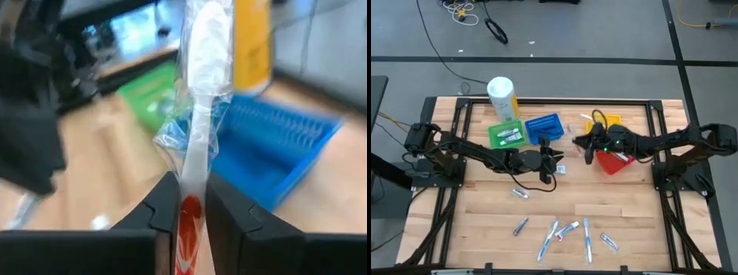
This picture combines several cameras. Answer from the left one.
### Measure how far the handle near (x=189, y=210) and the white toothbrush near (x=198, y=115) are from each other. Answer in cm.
about 3.6 cm

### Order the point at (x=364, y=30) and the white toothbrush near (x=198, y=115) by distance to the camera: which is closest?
the white toothbrush near (x=198, y=115)

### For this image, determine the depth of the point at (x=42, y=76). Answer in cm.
about 15.6 cm

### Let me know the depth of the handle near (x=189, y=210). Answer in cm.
about 9.4 cm

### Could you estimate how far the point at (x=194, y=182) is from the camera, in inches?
about 3.6 in

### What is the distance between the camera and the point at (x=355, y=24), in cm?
about 247.9 cm

